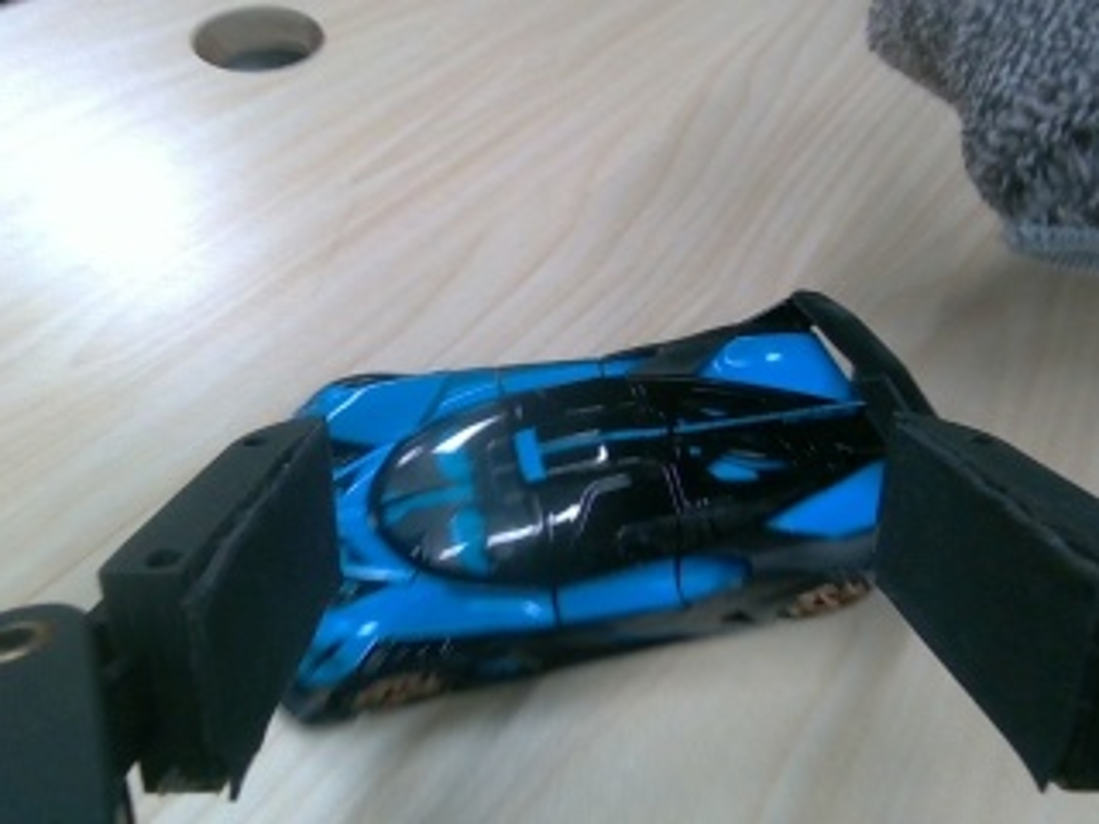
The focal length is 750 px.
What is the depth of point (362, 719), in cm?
14.5
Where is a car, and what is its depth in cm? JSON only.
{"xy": [609, 506], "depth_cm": 14.0}
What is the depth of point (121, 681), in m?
0.063
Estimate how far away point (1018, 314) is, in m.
0.229
